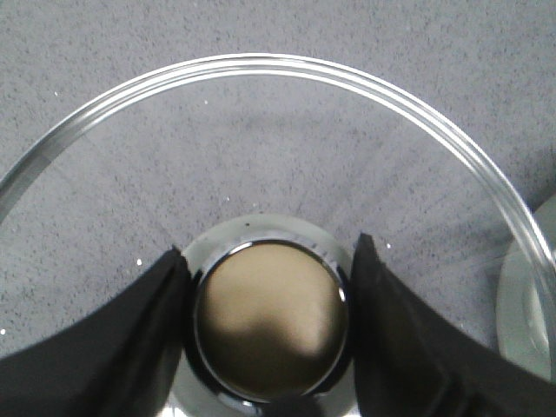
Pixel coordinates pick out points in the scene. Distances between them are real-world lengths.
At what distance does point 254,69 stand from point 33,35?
0.314m

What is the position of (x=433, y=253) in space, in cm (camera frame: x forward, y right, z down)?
(34.6, 12.6, 5.2)

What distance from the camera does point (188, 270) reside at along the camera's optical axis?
117 mm

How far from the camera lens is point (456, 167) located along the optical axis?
37.1 cm

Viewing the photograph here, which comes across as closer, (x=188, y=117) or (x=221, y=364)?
(x=221, y=364)

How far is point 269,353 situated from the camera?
104mm

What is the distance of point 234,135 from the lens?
1.240 feet

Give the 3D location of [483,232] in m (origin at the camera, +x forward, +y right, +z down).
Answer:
(0.352, 0.168, 0.035)

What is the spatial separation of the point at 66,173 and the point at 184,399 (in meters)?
0.303

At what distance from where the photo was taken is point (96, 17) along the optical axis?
41.5 centimetres

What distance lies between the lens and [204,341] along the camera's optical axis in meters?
0.106

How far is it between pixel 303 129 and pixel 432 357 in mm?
318

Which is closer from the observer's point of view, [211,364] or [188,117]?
[211,364]

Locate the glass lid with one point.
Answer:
(287,113)

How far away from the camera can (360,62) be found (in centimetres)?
40.4

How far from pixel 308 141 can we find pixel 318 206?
0.061m

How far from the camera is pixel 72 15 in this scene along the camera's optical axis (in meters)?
0.415
